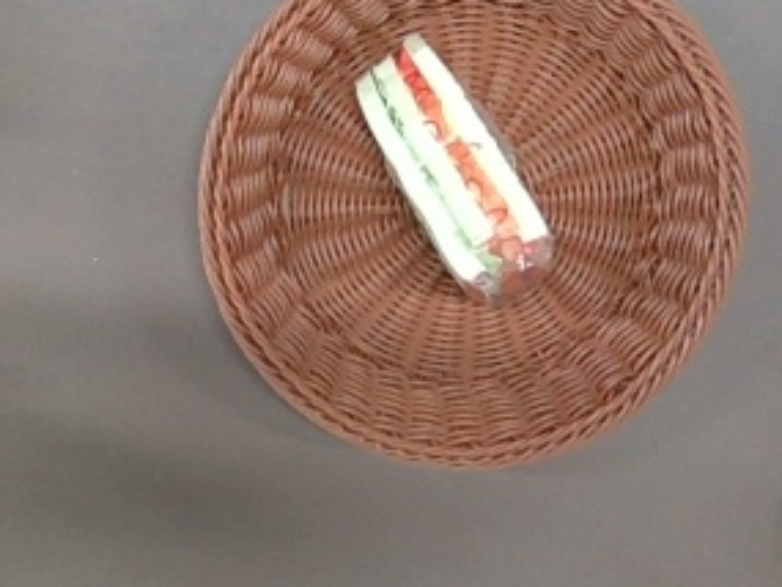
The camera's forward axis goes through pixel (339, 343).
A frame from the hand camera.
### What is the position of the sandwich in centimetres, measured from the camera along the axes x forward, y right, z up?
52.2, 5.9, 8.4

